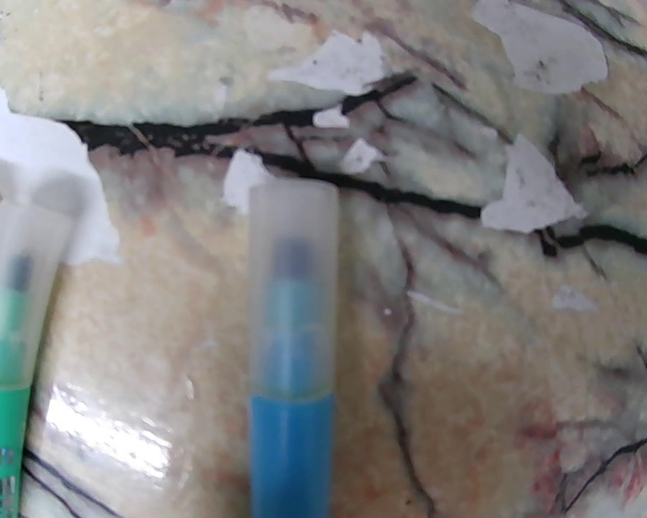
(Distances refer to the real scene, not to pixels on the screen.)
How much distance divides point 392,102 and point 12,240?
0.258ft

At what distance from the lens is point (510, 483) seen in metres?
0.09

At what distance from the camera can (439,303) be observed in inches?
3.49

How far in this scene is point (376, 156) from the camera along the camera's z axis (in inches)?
3.44

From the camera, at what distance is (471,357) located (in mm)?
89

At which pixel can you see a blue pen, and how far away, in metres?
(289, 460), 0.074 metres

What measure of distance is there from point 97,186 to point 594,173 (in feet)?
0.35

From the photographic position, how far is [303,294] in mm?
76

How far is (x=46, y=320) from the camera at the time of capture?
0.08 meters

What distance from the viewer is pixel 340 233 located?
0.09m

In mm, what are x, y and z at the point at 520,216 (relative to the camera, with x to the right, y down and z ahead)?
(40, -9, 90)

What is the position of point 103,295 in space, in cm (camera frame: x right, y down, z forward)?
(-4.3, 0.7, 8.5)

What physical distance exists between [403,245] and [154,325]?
0.05 meters

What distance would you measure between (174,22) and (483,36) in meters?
0.07

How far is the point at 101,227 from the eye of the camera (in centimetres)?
8.4
